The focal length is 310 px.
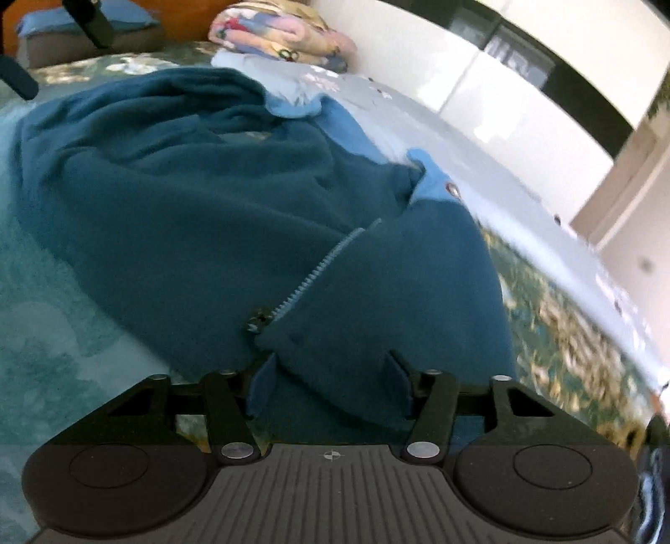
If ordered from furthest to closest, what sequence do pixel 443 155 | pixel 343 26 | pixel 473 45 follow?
1. pixel 343 26
2. pixel 473 45
3. pixel 443 155

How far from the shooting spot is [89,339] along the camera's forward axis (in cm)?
13.1

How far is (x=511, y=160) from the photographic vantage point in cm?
146.5

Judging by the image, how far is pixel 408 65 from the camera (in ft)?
4.651

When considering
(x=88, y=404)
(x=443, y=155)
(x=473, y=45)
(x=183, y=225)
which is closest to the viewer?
(x=88, y=404)

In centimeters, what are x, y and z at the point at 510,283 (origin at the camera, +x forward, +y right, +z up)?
(41.0, 26.4, 0.5)

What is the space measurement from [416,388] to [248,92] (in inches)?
17.00

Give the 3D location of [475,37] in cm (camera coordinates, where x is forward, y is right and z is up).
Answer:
(117.3, 79.2, 137.6)

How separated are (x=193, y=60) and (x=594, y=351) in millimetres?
1170

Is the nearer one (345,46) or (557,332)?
(557,332)

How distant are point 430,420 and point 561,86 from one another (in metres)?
1.985

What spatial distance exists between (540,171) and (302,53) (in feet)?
4.635

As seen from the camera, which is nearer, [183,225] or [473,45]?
[183,225]

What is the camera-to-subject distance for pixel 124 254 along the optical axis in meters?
0.146

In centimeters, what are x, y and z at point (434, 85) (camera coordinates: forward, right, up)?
(142.9, 58.0, 113.1)

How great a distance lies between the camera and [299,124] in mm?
375

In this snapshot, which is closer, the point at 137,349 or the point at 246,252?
the point at 137,349

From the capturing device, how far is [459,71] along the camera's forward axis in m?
1.330

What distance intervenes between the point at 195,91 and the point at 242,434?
0.424 metres

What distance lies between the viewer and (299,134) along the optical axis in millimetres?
362

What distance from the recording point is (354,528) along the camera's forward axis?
1.44 inches

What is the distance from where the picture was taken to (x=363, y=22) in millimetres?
1351

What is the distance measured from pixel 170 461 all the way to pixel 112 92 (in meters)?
0.425
